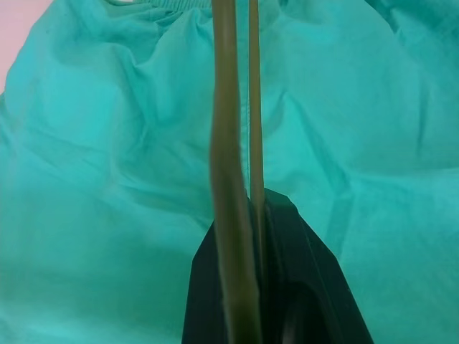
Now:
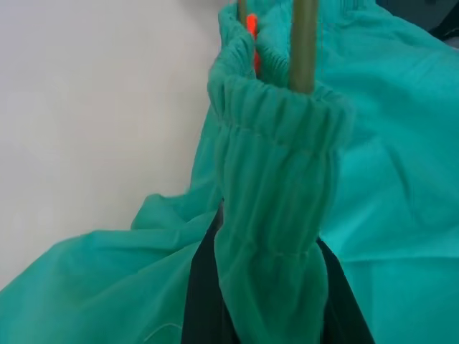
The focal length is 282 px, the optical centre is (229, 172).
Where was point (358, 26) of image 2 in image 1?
out of view
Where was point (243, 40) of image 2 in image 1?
out of view
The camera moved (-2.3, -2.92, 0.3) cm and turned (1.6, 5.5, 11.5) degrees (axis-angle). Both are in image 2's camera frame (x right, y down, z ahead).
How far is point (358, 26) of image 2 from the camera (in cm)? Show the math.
Same point in image 1: out of view, so can't triangulate
Estimated depth ≈ 16.9 cm
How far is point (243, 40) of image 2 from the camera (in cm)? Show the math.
Same point in image 1: out of view, so can't triangulate
Estimated depth ≈ 7.8 cm
